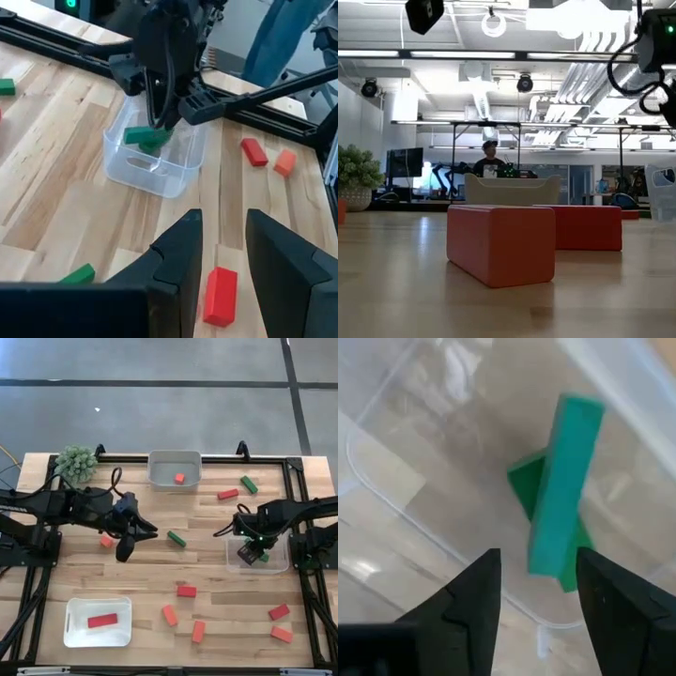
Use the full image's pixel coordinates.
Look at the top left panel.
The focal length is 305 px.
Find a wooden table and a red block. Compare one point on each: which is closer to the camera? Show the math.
Wooden table: at (39, 188), depth ~ 40.0 cm
Red block: at (220, 294), depth ~ 36.0 cm
Depths: 36.0 < 40.0
Closer: red block
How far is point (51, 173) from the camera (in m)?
0.421
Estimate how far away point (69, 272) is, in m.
0.344
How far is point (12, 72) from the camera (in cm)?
52.1
